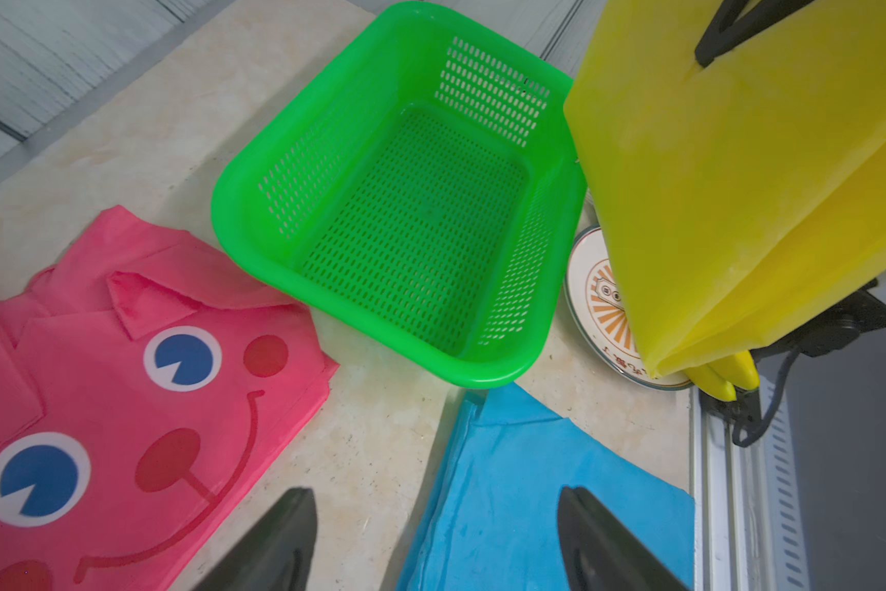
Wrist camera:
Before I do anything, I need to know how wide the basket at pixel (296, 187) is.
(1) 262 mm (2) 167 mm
1
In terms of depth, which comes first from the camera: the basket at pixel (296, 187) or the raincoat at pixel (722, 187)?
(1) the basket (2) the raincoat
2
